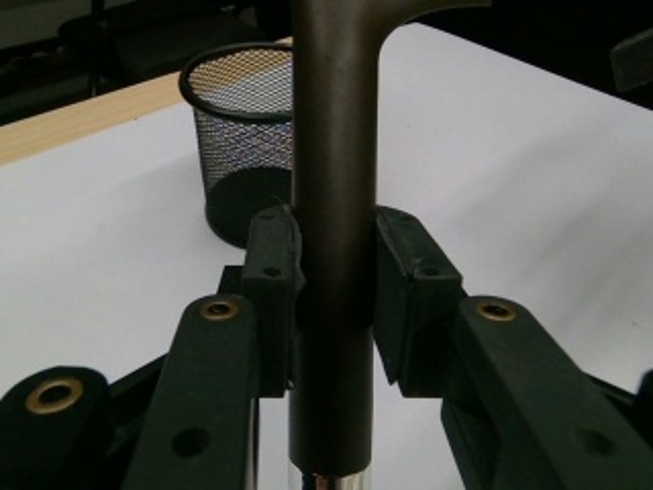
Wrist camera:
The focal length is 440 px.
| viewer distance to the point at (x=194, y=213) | 30.4 cm |
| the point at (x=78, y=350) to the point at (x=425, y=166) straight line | 27.6 cm |
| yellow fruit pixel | no yellow fruit in view |
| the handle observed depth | 9.2 cm |
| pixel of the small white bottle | small white bottle not visible |
